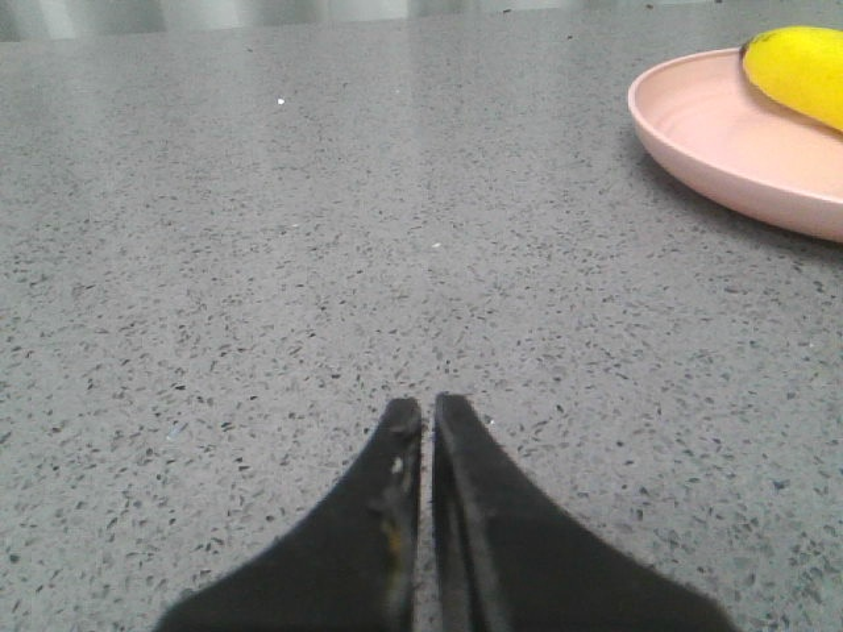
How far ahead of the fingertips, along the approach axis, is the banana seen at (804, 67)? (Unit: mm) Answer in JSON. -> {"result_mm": 241}
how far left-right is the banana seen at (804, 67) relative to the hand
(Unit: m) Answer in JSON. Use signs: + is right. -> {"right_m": 0.192}
